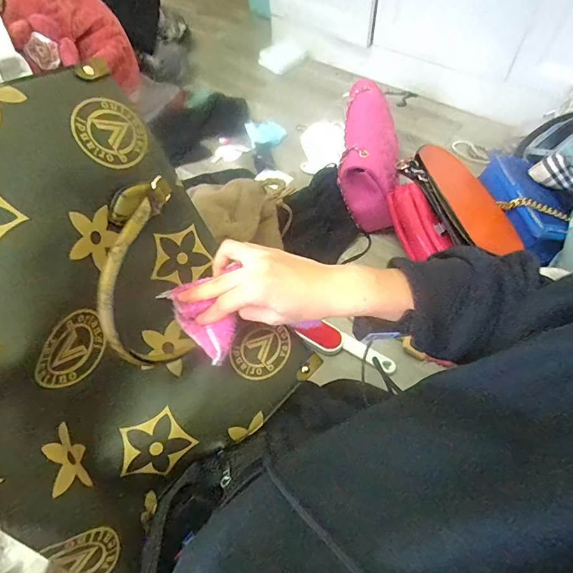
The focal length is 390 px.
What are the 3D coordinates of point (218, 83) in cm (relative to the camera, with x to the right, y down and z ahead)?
(-22.1, -66.3, 129.1)

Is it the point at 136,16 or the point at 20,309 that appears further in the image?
the point at 136,16

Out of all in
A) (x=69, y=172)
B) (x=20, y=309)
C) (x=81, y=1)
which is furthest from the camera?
(x=81, y=1)

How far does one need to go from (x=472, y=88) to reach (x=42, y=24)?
106.5 centimetres

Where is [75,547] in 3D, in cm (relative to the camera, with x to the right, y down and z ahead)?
(-16.3, 20.1, 30.4)

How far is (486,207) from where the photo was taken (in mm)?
855

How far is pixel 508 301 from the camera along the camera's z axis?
355 millimetres

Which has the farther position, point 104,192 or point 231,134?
point 231,134

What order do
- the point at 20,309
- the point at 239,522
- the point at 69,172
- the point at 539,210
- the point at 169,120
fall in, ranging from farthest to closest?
the point at 169,120 > the point at 539,210 > the point at 69,172 > the point at 20,309 > the point at 239,522

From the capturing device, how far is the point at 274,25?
131.9 centimetres

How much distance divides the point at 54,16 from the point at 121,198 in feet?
2.61

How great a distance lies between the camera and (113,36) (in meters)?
0.90

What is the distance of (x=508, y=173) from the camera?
816mm

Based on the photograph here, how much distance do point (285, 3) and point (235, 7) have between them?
38.0cm

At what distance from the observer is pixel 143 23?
3.691 feet

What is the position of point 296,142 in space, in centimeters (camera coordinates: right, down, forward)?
(2.6, -37.8, 103.5)

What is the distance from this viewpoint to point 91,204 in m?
0.36

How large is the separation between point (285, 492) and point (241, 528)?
0.116 ft

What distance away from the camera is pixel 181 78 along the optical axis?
1.15 m

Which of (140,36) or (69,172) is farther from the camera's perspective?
(140,36)

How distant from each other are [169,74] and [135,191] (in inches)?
38.02

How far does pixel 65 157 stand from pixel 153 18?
40.76 inches

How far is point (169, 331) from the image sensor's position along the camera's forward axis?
398mm
